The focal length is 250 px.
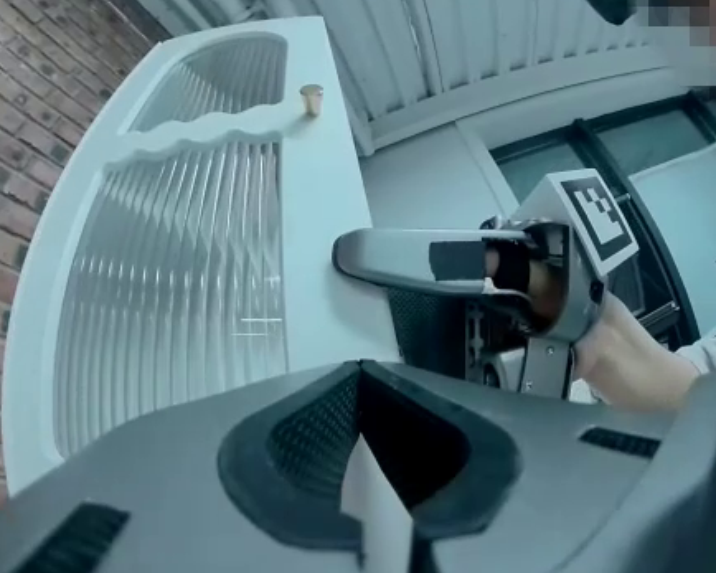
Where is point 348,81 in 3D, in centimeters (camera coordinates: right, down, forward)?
(-5.3, -124.4, 120.7)

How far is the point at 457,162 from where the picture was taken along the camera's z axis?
4.431 feet

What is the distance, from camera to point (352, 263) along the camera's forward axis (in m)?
0.125

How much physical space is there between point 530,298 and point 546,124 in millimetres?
2118

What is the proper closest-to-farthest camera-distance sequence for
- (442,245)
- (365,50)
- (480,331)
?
1. (442,245)
2. (480,331)
3. (365,50)

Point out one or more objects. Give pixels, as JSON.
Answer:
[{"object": "small brass knob", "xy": [312, 98]}, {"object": "ribbed glass panel", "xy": [175, 286]}]

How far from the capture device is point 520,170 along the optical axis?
5.262ft

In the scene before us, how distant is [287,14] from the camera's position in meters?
0.565

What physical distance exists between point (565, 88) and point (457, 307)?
2137mm

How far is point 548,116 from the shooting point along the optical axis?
1255 mm

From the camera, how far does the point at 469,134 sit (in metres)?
1.341

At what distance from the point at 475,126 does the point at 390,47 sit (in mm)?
749

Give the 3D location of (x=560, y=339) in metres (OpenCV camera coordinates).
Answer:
(0.117, 0.035, 0.124)

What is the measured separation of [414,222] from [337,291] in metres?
1.342

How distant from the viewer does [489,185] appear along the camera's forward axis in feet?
4.099

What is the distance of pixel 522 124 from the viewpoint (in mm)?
1330

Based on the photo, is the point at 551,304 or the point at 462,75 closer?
the point at 551,304

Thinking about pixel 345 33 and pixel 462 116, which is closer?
pixel 345 33
